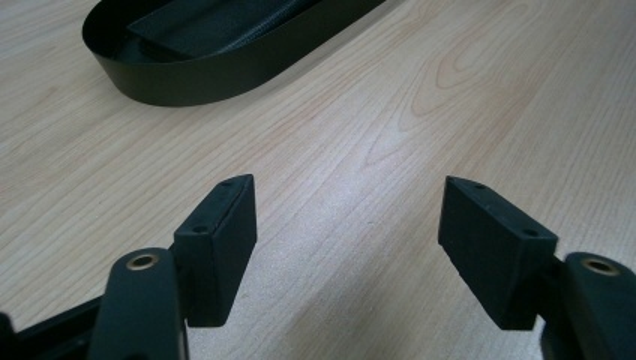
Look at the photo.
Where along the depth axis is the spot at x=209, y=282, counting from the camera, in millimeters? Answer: 71 millimeters.
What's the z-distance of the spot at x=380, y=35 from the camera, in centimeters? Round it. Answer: 24 centimeters.
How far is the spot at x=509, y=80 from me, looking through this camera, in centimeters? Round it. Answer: 20 centimeters.
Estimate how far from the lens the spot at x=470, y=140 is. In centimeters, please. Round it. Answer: 17 centimeters.
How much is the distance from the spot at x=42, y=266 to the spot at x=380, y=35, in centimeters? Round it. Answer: 24 centimeters.
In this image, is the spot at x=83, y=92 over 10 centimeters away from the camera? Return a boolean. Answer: True
